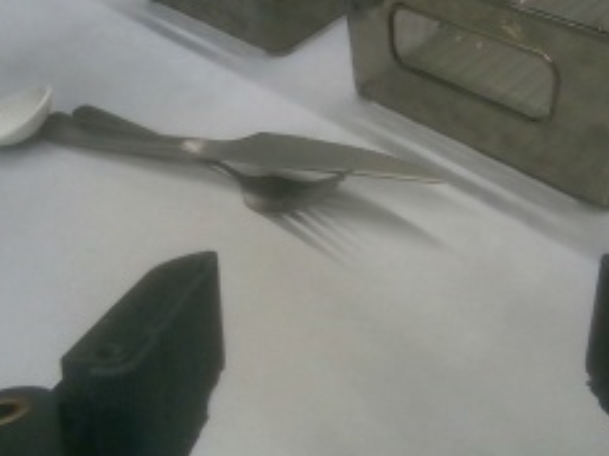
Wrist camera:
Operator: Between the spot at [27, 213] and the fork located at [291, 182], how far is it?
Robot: Around 127 millimeters.
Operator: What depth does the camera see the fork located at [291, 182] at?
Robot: Estimated at 268 millimeters.
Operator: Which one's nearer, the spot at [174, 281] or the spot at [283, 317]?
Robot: That's the spot at [174, 281].
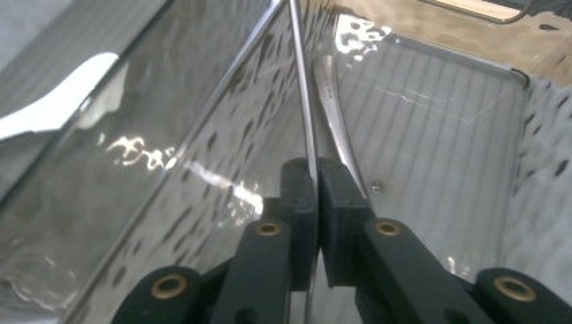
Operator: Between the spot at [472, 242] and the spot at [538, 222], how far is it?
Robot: Around 32 millimeters.
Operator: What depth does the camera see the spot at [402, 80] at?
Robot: Estimated at 207 millimeters.
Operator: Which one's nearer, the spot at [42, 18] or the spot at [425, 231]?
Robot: That's the spot at [425, 231].
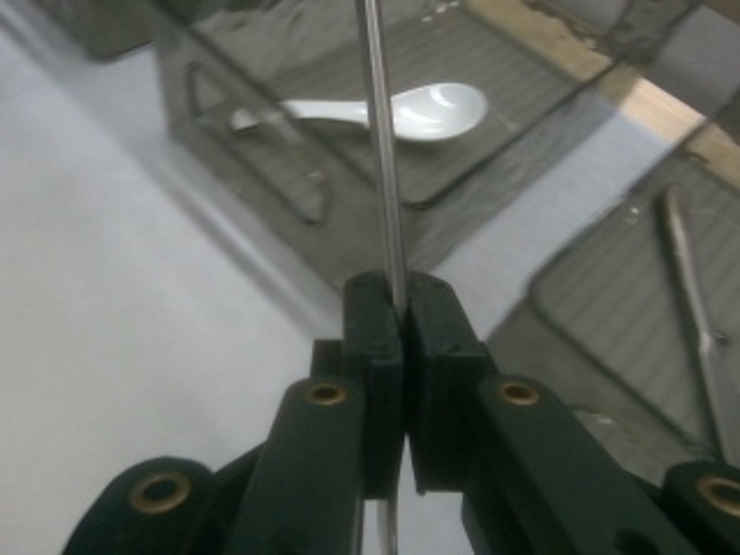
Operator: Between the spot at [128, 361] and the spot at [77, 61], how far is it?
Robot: Around 185 millimeters.
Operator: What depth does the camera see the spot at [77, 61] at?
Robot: Estimated at 269 millimeters.
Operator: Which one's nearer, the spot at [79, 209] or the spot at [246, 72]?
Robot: That's the spot at [246, 72].
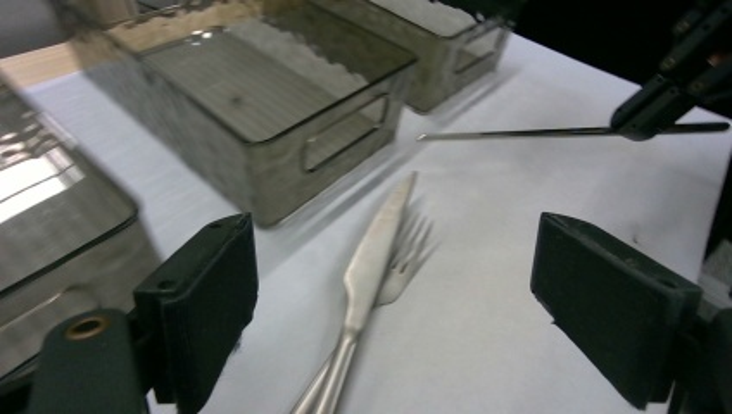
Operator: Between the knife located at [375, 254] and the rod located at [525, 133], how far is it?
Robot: Around 207 millimeters.
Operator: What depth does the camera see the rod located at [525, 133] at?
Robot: Estimated at 344 millimeters.
